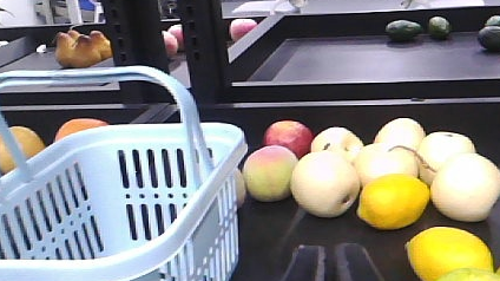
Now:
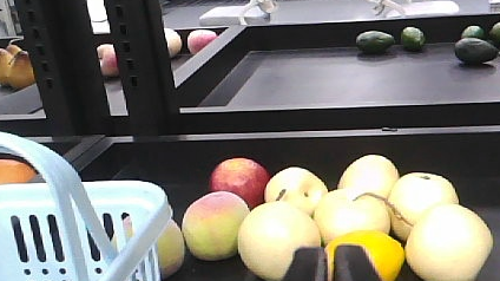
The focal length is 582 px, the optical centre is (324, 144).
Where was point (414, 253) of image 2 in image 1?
[437, 192]
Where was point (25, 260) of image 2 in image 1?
[127, 186]
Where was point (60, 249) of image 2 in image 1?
[156, 177]
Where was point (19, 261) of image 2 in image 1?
[122, 187]
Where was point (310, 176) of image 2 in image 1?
[349, 134]
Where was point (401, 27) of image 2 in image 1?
[428, 17]
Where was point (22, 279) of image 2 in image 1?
[124, 202]
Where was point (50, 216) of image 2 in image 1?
[149, 150]
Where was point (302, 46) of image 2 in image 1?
[335, 34]
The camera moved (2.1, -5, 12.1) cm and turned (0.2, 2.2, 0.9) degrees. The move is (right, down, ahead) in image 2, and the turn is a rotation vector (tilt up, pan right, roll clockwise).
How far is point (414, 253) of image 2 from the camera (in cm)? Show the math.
In image 1: (437, 192)
Lens distortion: small
Corrected for the turn = (437, 192) rotated by (-0.2, -2.2, -0.9) degrees = (415, 192)
Disparity in y = 192 - 253 = -61 px
Pixels from centre = 192 - 144 = 48 px
Depth = (focal length × move down - pixels from centre × move ahead) / disparity = (582 × (-5) - 48 × 12.1) / (-61) = (-2910 - 580.8) / (-61) = -3490.8 / (-61) = 57.2 cm
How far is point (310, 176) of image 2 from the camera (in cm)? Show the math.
In image 1: (349, 134)
Lens distortion: small
Corrected for the turn = (349, 134) rotated by (-0.2, -2.2, -0.9) degrees = (326, 136)
Disparity in y = 136 - 176 = -40 px
Pixels from centre = 136 - 144 = -8 px
Depth = (focal length × move down - pixels from centre × move ahead) / disparity = (582 × (-5) - (-8) × 12.1) / (-40) = (-2910 - (-96.8)) / (-40) = -2813.2 / (-40) = 70.3 cm
